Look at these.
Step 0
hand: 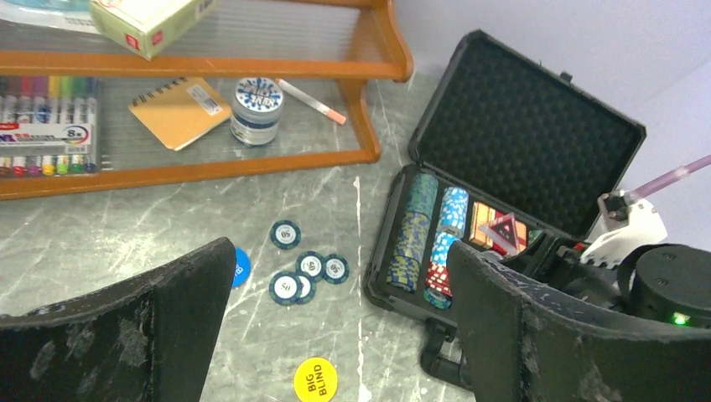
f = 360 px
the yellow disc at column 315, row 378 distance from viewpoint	41.1cm
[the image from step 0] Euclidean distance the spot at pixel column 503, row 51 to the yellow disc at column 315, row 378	51.3cm
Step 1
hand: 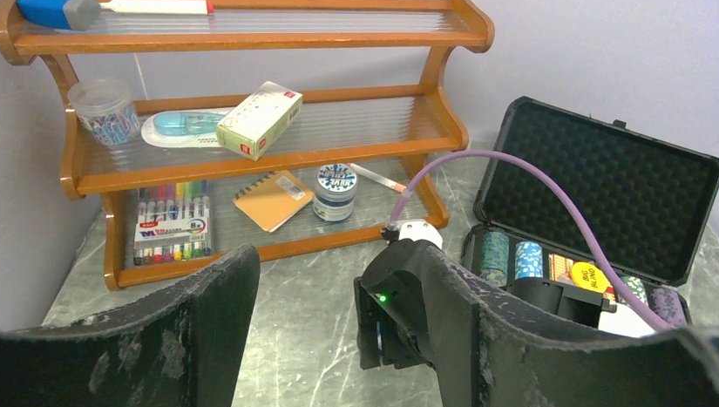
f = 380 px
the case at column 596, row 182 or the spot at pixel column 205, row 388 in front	The spot at pixel column 205, row 388
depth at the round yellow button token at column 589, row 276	52.8cm
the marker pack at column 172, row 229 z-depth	51.4cm
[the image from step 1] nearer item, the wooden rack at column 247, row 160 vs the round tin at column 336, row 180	The wooden rack
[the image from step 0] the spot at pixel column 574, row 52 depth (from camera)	69.1cm
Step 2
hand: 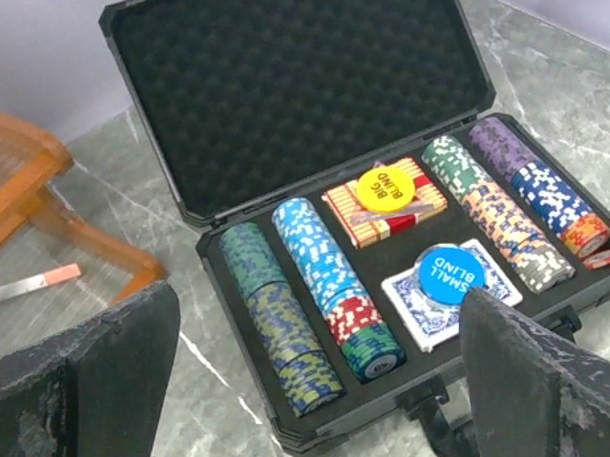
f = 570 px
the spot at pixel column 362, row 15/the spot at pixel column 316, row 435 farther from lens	The spot at pixel column 362, row 15
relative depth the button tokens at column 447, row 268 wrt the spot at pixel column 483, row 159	-9.4cm
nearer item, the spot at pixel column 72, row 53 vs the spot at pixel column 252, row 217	The spot at pixel column 252, row 217
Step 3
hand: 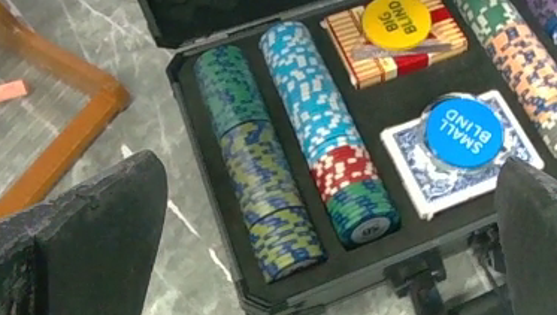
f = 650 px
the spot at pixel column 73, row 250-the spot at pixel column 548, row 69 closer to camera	The spot at pixel column 73, row 250
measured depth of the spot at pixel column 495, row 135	40.5cm
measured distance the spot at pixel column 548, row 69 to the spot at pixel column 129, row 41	34.5cm
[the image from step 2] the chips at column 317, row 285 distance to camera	45.5cm
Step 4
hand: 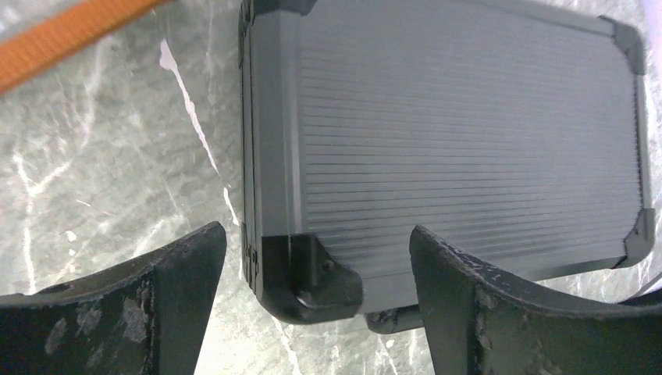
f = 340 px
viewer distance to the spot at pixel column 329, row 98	18.1cm
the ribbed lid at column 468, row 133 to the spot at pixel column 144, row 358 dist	20.4cm
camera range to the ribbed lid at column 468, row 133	21.6cm
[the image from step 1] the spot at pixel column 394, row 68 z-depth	69.3cm
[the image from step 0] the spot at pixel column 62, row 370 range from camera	6.1cm
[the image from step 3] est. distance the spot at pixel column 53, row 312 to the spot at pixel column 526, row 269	8.1cm
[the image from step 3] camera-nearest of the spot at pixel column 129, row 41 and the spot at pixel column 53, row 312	The spot at pixel column 53, row 312
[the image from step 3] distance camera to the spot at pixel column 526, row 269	11.9cm
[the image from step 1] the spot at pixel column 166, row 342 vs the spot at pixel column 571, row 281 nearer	The spot at pixel column 166, row 342
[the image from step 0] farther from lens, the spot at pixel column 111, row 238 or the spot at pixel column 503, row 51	The spot at pixel column 503, row 51
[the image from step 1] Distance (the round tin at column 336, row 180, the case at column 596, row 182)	41.7cm
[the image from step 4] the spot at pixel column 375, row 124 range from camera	19.1cm
